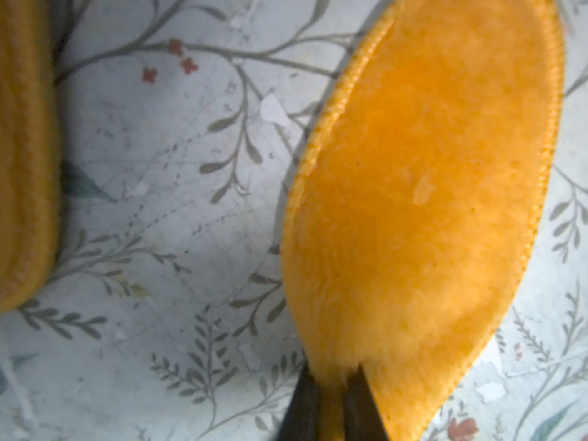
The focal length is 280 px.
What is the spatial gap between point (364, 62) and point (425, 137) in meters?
0.025

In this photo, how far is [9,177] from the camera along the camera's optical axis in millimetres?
81

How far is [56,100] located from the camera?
3.18 inches

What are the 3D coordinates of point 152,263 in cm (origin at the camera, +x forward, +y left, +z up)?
(9.1, 4.1, -1.2)

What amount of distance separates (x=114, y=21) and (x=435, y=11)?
80 mm

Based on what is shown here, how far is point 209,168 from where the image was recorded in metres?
0.083

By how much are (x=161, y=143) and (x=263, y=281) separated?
0.153 ft

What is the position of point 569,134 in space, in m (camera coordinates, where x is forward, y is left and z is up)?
(0.072, -0.081, 0.024)

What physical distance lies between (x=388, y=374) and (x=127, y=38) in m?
0.115

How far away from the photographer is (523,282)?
8.5 centimetres

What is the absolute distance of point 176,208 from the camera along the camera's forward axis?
0.086m

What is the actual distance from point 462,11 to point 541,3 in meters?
0.021

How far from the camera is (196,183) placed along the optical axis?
0.084 m

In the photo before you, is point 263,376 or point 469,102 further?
point 263,376

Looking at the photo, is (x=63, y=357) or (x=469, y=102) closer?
(x=469, y=102)

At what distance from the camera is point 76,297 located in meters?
0.095

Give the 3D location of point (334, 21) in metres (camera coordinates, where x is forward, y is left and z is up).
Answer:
(0.071, -0.011, 0.048)

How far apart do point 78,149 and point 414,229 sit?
0.096 metres

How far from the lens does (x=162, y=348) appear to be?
0.321ft

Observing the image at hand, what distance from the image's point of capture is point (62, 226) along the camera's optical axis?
0.090m
